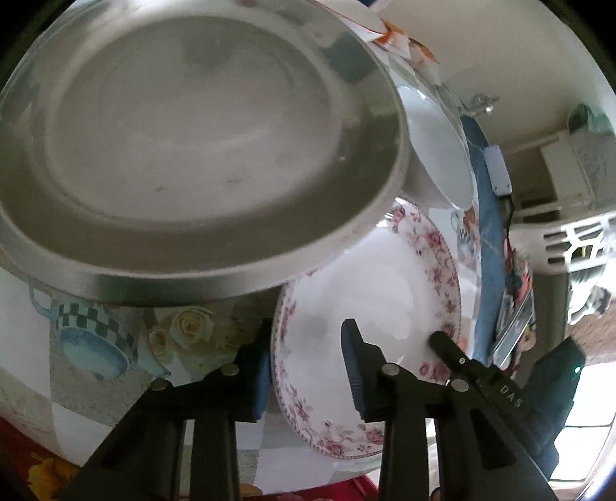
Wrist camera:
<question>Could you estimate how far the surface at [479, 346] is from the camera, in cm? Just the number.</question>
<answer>27.2</answer>
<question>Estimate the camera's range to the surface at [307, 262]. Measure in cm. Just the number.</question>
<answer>6.9</answer>
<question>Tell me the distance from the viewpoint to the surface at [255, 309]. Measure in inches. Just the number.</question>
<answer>4.9</answer>
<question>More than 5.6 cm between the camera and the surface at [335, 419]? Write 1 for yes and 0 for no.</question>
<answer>1</answer>
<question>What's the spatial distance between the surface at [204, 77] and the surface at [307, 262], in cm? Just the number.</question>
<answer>12.0</answer>
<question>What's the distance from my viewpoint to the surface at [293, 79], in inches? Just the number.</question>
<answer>4.7</answer>
